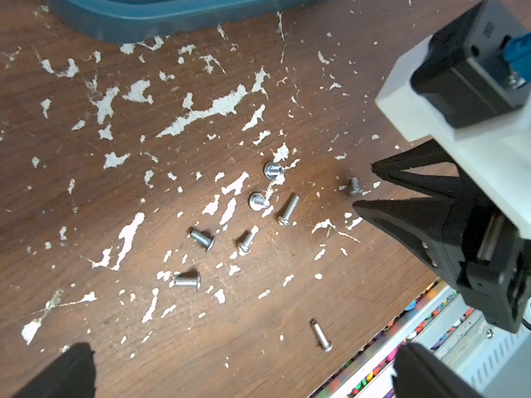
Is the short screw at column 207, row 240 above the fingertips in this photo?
Yes
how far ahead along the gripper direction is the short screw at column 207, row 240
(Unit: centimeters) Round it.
10 centimeters
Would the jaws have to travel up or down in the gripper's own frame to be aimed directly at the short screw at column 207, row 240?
Down
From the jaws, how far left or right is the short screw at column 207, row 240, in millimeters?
Left 21 millimeters
